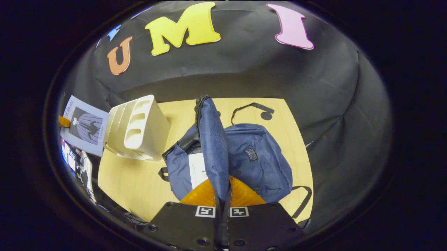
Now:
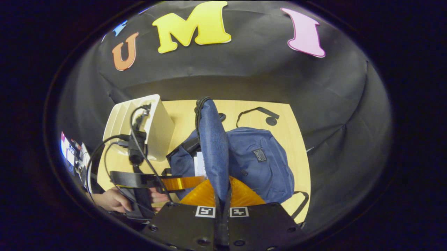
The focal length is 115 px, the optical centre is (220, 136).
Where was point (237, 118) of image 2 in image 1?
[232, 115]
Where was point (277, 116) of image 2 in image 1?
[272, 111]
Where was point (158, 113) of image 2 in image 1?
[153, 113]
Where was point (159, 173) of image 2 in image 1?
[156, 173]
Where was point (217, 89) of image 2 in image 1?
[210, 87]
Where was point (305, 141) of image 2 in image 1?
[303, 135]
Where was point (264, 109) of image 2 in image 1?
[258, 105]
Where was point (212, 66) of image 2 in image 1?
[204, 65]
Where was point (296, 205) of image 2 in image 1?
[298, 200]
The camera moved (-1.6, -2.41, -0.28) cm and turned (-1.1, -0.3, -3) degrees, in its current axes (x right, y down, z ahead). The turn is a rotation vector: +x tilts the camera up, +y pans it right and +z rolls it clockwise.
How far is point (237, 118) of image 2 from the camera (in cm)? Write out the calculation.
In image 1: (232, 115)
Lens distortion: small
Corrected for the turn = (232, 115) rotated by (1.1, 0.3, 3) degrees = (234, 113)
Shift in y = 113 - 118 = -5 px, too small to triangulate
Estimated depth ≈ 51.5 cm
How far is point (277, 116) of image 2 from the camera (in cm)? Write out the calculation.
In image 1: (272, 111)
Lens distortion: too large to triangulate
Estimated depth ≈ 50.8 cm
